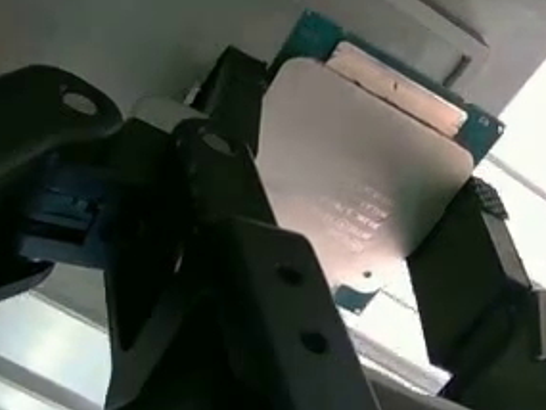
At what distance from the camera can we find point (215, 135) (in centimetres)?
11.6

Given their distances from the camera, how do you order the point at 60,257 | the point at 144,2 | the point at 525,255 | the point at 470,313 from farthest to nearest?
the point at 525,255, the point at 144,2, the point at 470,313, the point at 60,257

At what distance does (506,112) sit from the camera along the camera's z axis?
0.211 m

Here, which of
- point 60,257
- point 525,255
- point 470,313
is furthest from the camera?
point 525,255

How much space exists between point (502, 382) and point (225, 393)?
50 millimetres

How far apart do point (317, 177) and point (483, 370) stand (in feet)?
0.161

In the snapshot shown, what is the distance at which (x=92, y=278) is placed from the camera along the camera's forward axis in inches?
9.69

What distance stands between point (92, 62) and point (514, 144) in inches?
4.72

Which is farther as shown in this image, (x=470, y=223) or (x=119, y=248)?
(x=470, y=223)

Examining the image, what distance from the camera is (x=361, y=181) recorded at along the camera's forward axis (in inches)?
5.83

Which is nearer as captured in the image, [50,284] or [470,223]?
[470,223]

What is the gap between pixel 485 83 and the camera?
20.0 centimetres

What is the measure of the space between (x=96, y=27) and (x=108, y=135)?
10.0 centimetres

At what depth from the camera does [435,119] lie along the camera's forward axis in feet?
0.471

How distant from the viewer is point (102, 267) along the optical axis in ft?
0.363

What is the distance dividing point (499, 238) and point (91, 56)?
11.8 centimetres

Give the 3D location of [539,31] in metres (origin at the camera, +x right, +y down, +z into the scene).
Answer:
(0.069, -0.045, 0.194)

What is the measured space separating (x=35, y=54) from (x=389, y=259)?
0.361 ft

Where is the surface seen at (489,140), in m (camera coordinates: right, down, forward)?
(0.042, -0.012, 0.146)

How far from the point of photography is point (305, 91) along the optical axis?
0.457 feet

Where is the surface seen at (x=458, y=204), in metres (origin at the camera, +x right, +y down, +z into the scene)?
(0.037, 0.000, 0.150)

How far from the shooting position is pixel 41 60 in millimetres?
202
